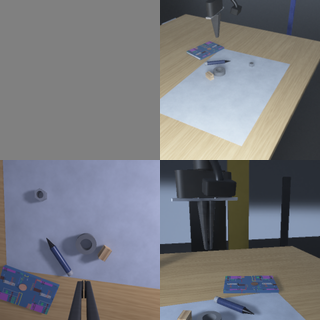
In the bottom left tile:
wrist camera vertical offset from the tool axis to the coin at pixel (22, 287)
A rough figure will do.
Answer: down 5 in
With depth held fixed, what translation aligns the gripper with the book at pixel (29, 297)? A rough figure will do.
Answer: left 7 in, down 7 in
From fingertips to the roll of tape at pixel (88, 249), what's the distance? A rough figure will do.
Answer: 7 in
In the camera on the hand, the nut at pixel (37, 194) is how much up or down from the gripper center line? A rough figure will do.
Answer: up 5 in
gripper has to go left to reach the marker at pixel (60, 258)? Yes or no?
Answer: yes
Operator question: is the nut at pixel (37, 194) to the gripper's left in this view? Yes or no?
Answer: yes
